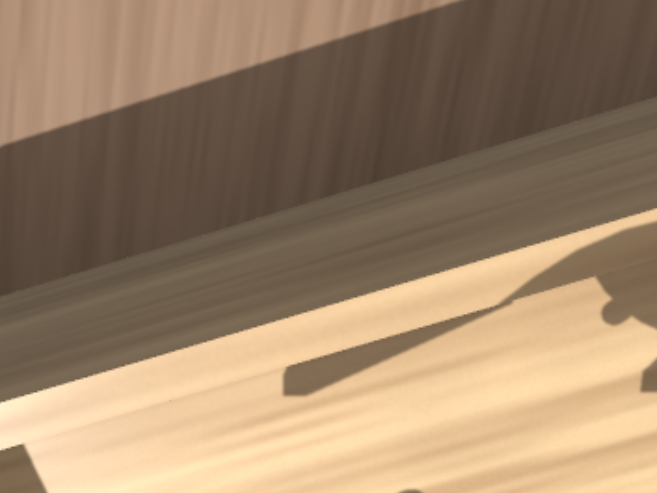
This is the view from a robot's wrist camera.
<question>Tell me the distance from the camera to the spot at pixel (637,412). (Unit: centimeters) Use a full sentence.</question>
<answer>Seen from the camera, the spot at pixel (637,412) lies at a depth of 15.9 cm.</answer>
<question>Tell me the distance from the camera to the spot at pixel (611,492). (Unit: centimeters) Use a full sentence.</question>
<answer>Seen from the camera, the spot at pixel (611,492) lies at a depth of 16.4 cm.</answer>
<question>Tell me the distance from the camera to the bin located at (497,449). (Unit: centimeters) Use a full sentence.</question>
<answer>Seen from the camera, the bin located at (497,449) lies at a depth of 16.1 cm.</answer>
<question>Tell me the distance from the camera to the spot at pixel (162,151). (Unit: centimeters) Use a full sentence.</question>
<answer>Seen from the camera, the spot at pixel (162,151) lies at a depth of 14.9 cm.</answer>
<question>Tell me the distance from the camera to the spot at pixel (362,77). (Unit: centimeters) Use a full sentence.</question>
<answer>Seen from the camera, the spot at pixel (362,77) lies at a depth of 14.5 cm.</answer>
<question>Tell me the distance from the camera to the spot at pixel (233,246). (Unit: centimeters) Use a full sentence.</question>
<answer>Seen from the camera, the spot at pixel (233,246) lies at a depth of 13.7 cm.</answer>
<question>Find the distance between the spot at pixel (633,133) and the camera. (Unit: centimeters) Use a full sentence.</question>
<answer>Relative to the camera, the spot at pixel (633,133) sits at a depth of 12.6 cm.</answer>
